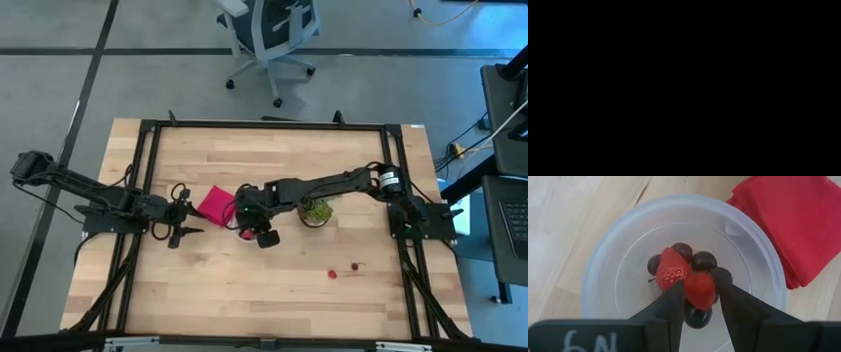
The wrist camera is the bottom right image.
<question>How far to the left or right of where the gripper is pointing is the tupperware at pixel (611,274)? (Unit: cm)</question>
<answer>left by 8.5 cm</answer>
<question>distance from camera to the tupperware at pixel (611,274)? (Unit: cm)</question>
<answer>16.1 cm</answer>
